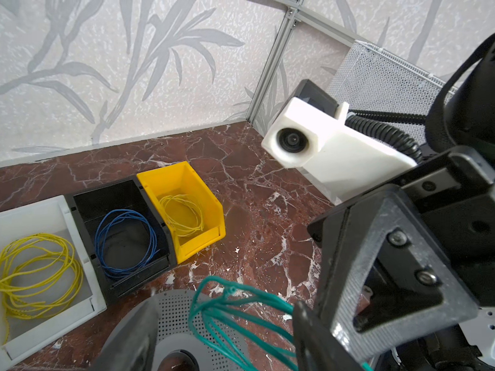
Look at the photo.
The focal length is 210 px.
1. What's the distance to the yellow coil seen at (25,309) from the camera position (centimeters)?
30.7 cm
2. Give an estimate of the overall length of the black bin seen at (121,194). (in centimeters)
18.2 cm
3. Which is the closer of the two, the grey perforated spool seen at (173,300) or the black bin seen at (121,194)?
the grey perforated spool
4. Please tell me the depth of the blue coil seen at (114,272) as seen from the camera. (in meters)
0.370 m
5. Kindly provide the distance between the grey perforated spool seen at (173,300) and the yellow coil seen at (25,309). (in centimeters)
21.1 cm
